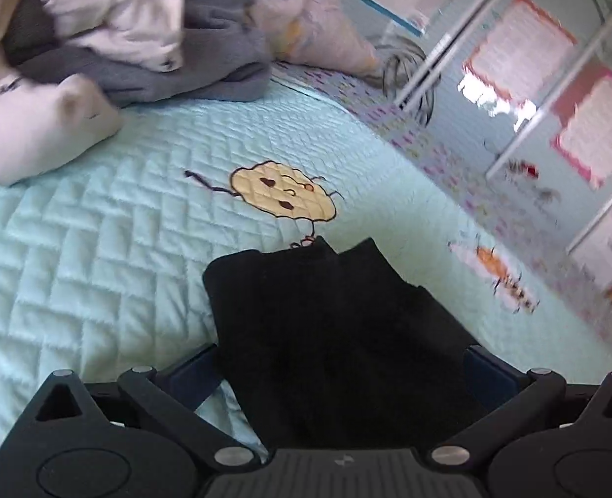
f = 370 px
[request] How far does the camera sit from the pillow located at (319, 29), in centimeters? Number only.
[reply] 73.5
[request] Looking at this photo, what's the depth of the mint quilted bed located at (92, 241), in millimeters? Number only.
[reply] 150
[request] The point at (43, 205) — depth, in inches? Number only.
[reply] 5.7
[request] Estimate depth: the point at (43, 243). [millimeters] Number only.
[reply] 132
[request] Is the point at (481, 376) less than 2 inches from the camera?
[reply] No
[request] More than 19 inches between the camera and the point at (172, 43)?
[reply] No
